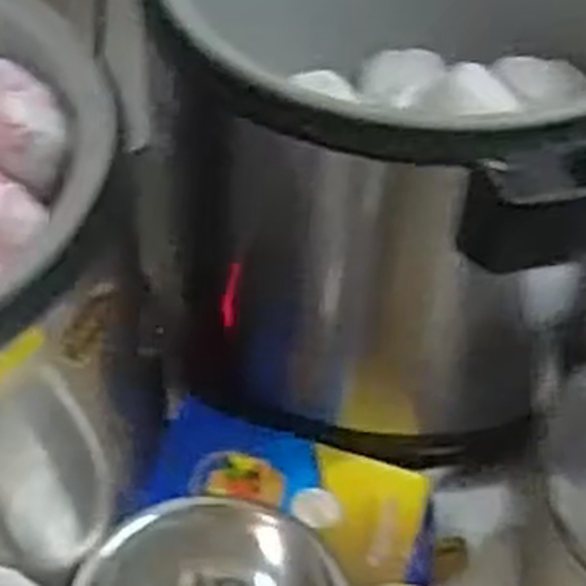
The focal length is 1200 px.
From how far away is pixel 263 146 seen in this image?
30.74 inches

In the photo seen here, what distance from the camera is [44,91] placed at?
0.679 meters

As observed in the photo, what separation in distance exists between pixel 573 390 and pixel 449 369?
9.1 cm

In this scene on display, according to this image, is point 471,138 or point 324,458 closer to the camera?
point 471,138

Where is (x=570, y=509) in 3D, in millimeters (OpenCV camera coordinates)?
(184, 143, 790)

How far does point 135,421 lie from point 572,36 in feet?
1.415

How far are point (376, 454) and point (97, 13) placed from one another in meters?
0.513

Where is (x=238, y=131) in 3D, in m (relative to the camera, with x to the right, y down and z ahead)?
(-0.035, -0.103, 0.779)

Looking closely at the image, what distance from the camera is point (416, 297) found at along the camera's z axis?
82.0 centimetres

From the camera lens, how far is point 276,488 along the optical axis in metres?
0.852

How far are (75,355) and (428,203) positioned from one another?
26.7cm

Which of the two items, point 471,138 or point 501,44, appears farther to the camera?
point 501,44

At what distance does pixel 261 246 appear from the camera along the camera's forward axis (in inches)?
32.38

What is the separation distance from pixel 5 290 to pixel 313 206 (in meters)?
0.274

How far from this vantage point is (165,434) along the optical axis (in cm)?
83.5

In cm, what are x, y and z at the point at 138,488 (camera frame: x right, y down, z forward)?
(-10.7, 13.5, 82.0)

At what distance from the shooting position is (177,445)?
2.753ft

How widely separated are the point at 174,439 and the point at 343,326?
0.472 ft

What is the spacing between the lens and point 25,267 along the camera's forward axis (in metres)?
0.587

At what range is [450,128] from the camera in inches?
27.70
